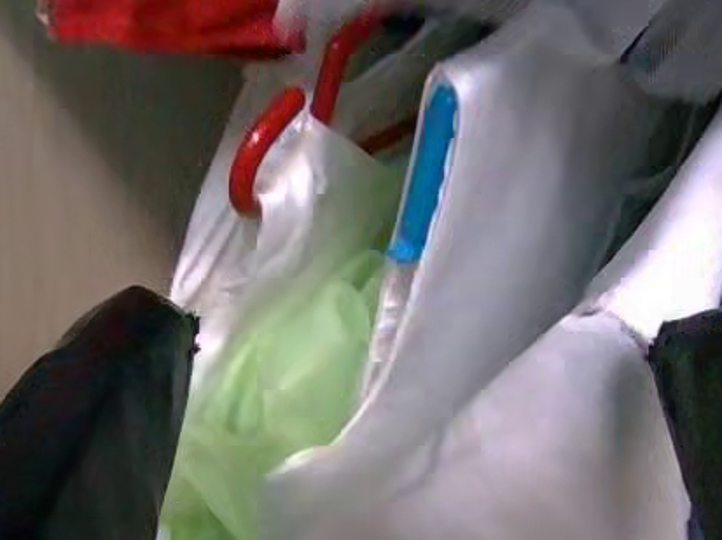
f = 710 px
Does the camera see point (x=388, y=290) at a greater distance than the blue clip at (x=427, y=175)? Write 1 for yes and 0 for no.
1
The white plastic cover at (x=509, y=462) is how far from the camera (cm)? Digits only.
10.5
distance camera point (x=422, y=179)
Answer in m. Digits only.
0.161
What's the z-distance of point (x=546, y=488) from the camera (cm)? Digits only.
10.4
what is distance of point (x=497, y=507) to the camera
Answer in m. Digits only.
0.104
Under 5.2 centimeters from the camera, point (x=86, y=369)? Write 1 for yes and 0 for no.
0
